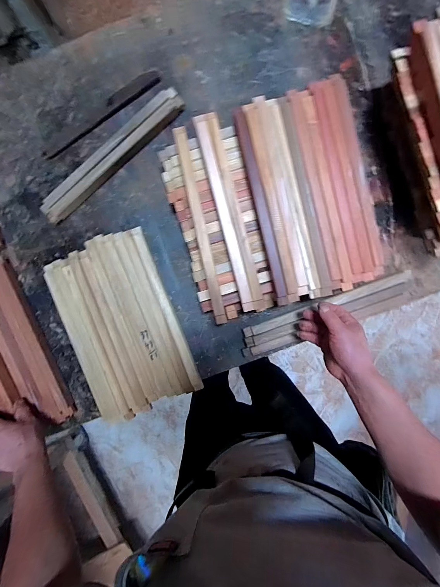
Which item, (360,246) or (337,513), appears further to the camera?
(360,246)

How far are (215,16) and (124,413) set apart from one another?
33.29 inches

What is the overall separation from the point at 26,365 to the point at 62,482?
880 millimetres

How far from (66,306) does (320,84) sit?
632 mm

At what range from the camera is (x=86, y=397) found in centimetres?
55.7

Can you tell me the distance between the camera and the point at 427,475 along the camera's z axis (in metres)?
0.315

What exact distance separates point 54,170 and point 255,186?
0.440 m

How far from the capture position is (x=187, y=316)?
55.4 centimetres

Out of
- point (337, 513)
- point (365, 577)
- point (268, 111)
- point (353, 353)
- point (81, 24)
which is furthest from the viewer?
point (81, 24)

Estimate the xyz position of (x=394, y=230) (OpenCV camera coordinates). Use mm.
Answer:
(371, -133, 544)

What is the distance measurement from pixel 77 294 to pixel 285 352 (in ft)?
3.418

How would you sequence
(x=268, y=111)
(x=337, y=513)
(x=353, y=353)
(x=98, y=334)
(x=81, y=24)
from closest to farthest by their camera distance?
(x=337, y=513), (x=353, y=353), (x=268, y=111), (x=98, y=334), (x=81, y=24)

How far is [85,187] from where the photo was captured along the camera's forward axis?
0.533 metres

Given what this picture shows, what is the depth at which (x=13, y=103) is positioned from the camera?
0.546 metres

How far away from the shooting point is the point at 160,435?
4.276ft

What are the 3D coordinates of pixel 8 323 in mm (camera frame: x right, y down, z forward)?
(-437, 61, 527)

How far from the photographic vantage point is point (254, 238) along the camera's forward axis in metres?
0.492

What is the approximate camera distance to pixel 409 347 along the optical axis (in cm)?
127.9

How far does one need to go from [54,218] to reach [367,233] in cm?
61.9

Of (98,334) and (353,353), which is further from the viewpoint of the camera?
(98,334)

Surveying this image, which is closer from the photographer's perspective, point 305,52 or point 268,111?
point 268,111

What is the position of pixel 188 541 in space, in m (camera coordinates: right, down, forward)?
(-0.030, 0.237, 0.244)

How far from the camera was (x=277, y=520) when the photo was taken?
0.847ft
